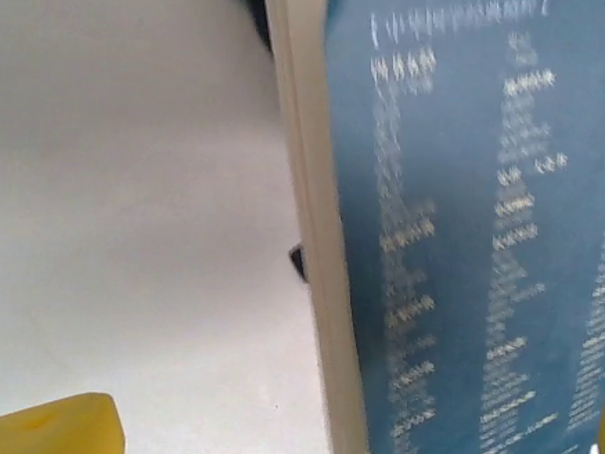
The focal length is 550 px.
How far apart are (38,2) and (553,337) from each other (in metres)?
0.282

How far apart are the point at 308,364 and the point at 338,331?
0.828 ft

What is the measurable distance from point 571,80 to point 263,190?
259mm

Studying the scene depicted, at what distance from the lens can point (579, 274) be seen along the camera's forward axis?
0.396ft

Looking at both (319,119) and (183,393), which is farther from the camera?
(183,393)

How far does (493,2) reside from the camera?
82mm

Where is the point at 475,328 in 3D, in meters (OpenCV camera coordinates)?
(0.037, 0.022, 0.113)

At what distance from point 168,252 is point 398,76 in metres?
0.237

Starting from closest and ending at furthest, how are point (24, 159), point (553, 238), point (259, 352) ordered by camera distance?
point (553, 238)
point (24, 159)
point (259, 352)

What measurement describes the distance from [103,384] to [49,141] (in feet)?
0.391

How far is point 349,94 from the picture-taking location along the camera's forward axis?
0.261 ft

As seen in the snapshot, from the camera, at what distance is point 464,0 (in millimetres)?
80

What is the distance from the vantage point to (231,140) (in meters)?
0.335

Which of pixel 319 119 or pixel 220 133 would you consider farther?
pixel 220 133

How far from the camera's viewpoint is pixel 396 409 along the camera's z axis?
0.113m

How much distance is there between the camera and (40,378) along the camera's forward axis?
0.254m

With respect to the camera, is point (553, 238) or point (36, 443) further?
point (553, 238)

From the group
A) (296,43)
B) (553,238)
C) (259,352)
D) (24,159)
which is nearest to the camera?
(296,43)

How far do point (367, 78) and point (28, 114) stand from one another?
0.237 meters

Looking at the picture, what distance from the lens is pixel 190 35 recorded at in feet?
1.082

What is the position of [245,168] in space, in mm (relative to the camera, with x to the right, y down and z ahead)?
(-34, -36, 338)

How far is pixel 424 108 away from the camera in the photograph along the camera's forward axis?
0.085 m

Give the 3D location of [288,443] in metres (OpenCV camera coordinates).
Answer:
(-0.008, 0.128, 0.325)
